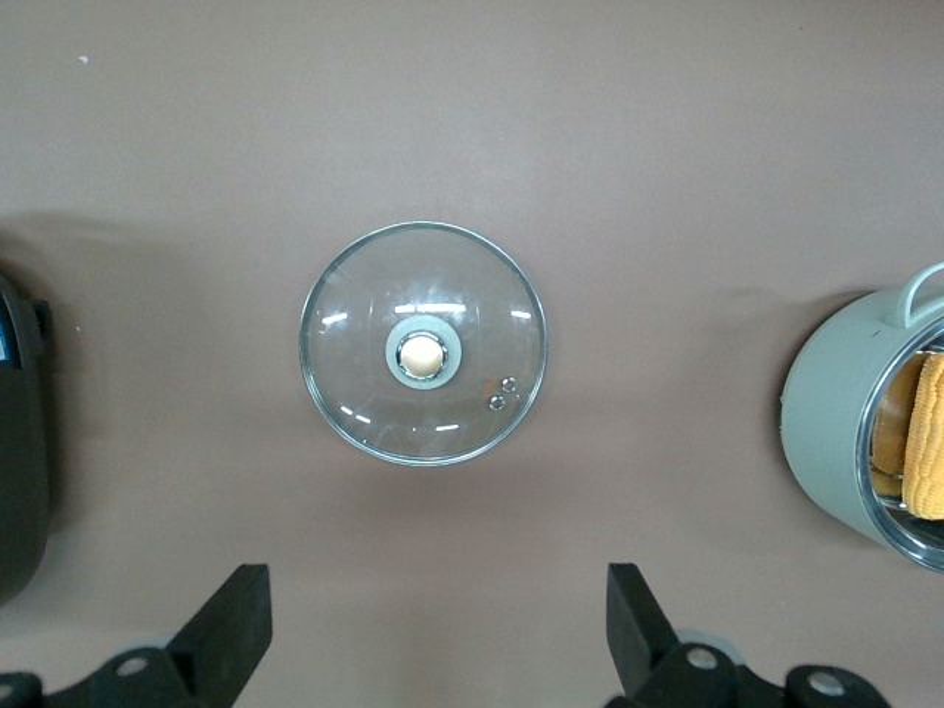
Project the fingertip-to-lid at (424, 335) vector onto the approach axis: how long is it?
A) 36.2 cm
B) 51.7 cm
C) 105.4 cm
D) 73.8 cm
Answer: A
In the gripper frame, how far must I translate up or down so I'm aligned with the lid at (424, 335)?
A) 5.3 cm up
B) 5.3 cm down
Answer: A
Left or right of the gripper: the lid at (424, 335)?
A) right
B) left
Answer: B
